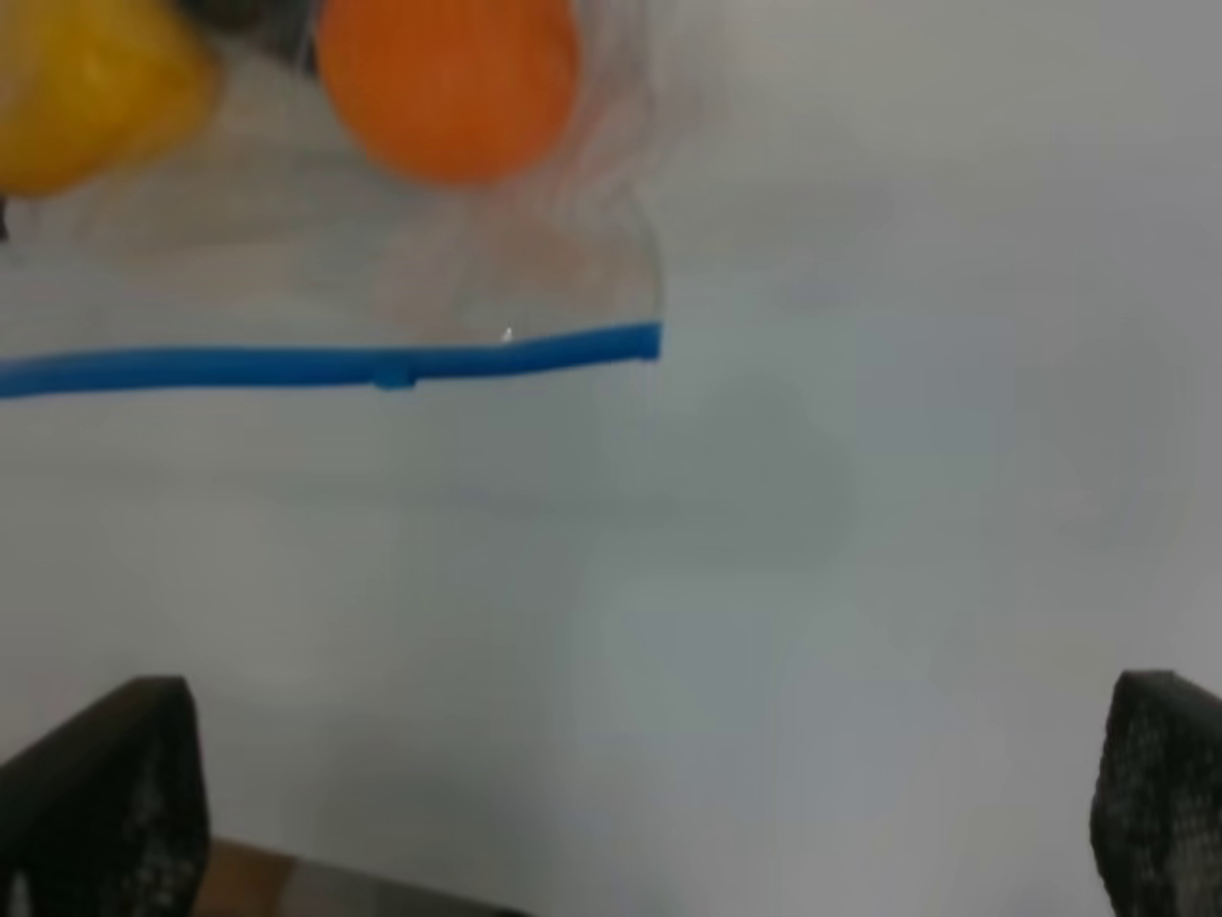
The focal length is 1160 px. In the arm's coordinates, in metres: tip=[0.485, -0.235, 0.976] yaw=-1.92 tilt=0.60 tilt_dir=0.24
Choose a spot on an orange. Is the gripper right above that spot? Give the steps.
Orange: pixel (451, 75)
Spot straight below the gripper: (890, 631)
Offset right in the image ≈ -0.114 m
Offset up in the image ≈ 0.160 m
Image right, in the arm's axes = (cos(yaw), sin(yaw)) = (cos(-1.92), sin(-1.92)) = (-0.342, -0.940)
Image up, in the arm's axes = (-sin(yaw), cos(yaw)) = (0.940, -0.342)
Move = offset right × image right + offset up × image up = -0.114 × (-0.342, -0.940) + 0.160 × (0.940, -0.342) = (0.189, 0.052) m
New position = tip + move = (0.485, -0.235) + (0.189, 0.052) = (0.674, -0.183) m
Length of the move = √(0.189² + 0.052²) = 0.196 m
Lined up (within 0.02 m)? 0.196 ≥ 0.02, so no
